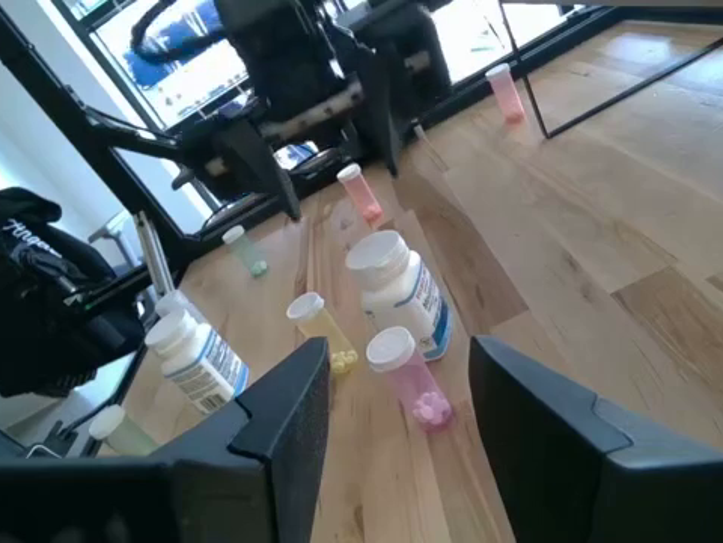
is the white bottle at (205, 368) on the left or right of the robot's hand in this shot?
left
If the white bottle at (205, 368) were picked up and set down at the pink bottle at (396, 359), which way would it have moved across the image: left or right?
right
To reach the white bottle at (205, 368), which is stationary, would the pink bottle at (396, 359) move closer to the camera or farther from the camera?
farther
